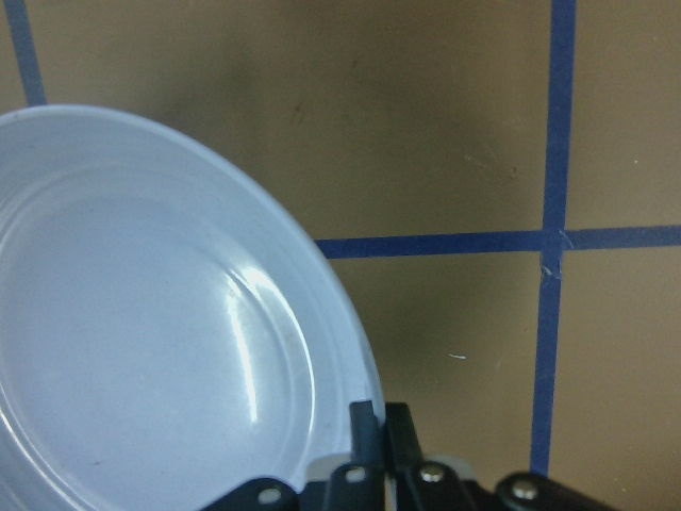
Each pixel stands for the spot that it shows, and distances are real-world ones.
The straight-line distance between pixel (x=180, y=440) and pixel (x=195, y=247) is 8.0 centimetres.
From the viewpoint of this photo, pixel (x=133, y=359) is 19.1 centimetres away.
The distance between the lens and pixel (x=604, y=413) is 25.2 centimetres.
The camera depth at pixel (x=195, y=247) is 17.7 centimetres.
